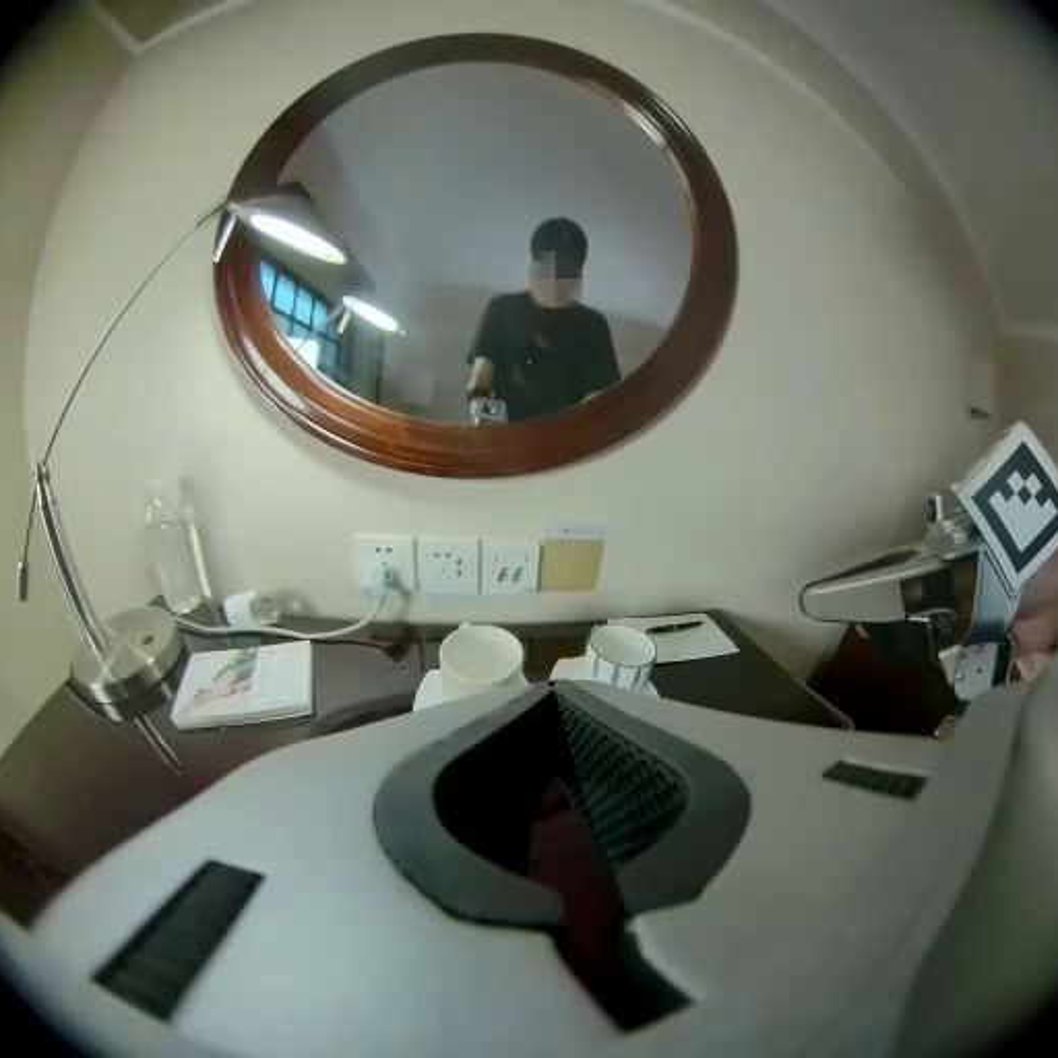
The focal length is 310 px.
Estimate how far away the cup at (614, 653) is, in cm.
33.2
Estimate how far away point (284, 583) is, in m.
0.408
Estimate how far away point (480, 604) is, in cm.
49.1
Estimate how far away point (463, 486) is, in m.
0.431
